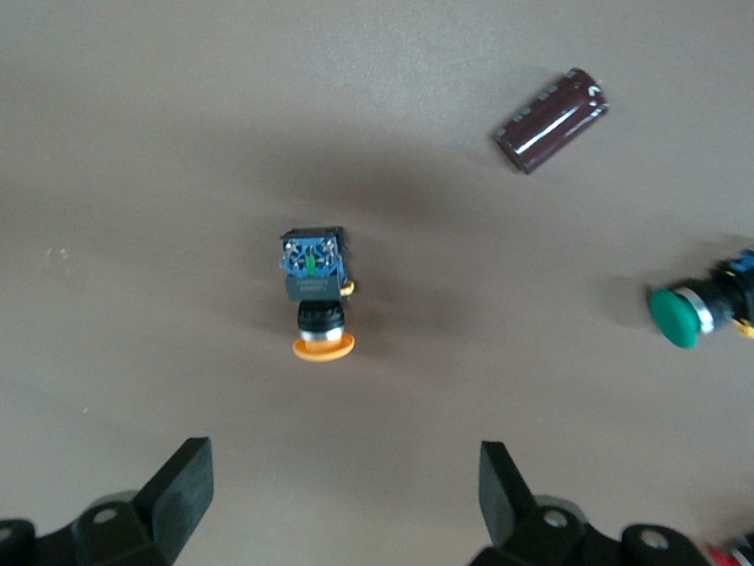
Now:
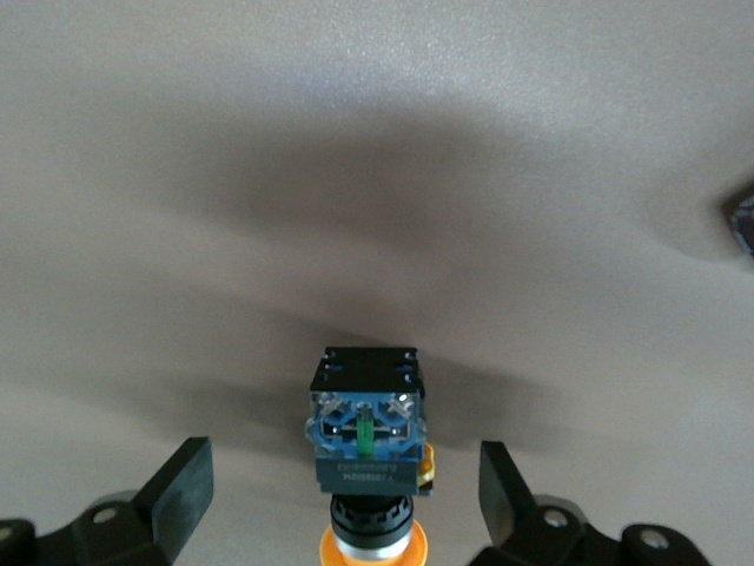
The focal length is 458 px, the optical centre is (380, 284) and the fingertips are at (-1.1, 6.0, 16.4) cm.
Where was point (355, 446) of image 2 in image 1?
[305, 271]
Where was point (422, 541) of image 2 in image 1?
[351, 340]
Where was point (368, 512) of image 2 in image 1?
[315, 311]
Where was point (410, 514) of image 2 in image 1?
[341, 318]
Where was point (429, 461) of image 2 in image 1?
[349, 285]
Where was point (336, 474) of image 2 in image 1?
[296, 288]
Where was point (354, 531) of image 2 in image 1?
[308, 322]
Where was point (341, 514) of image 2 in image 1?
[301, 316]
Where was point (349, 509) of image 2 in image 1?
[305, 311]
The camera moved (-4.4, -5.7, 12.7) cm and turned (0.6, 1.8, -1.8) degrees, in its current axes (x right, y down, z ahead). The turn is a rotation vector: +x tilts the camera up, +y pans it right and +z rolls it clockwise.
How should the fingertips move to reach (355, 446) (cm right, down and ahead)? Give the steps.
In image 1: (305, 271)
Lens distortion: small
Without the rotation = (305, 271) rotated by (-0.6, -1.8, 1.8) degrees = (291, 273)
Shift in y = 273 − 446 = -173 px
Pixels from centre = 273 − 284 = -11 px
Depth = (focal length × move down − pixels from centre × move ahead) ÷ shift = (458 × (-5.7) − (-11) × 12.7) ÷ (-173) = (-2610.6 − (-139.7)) ÷ (-173) = -2470.9 ÷ (-173) = 14.3 cm
Right of the camera = (x − centre x) × depth ÷ focal length = (355 − 380) × 14.3 ÷ 458 = -0.8 cm
Down from the camera = (y − centre y) × depth ÷ focal length = (446 − 284) × 14.3 ÷ 458 = 5.1 cm
Offset = (right, down, depth) − fingertips = (-0.8, 5.1, 14.3) − (-1.1, 6.0, 16.4) = (0.3, -0.9, -2.1) cm
Would the fingertips close on that exact spot? maybe
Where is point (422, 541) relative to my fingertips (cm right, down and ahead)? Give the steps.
In image 1: (351, 340)
Lens distortion: small
Without the rotation = (351, 340) rotated by (-0.6, -1.8, 1.8) degrees = (335, 344)
Shift in y = 344 − 541 = -197 px
Pixels from centre = 344 − 284 = 60 px
Depth = (focal length × move down − pixels from centre × move ahead) ÷ shift = (458 × (-5.7) − 60 × 12.7) ÷ (-197) = (-2610.6 − 762) ÷ (-197) = -3372.6 ÷ (-197) = 17.1 cm
Right of the camera = (x − centre x) × depth ÷ focal length = (422 − 380) × 17.1 ÷ 458 = 1.6 cm
Down from the camera = (y − centre y) × depth ÷ focal length = (541 − 284) × 17.1 ÷ 458 = 9.6 cm
Offset = (right, down, depth) − fingertips = (1.6, 9.6, 17.1) − (-1.1, 6.0, 16.4) = (2.7, 3.6, 0.7) cm
Would the fingertips close on that exact spot? no
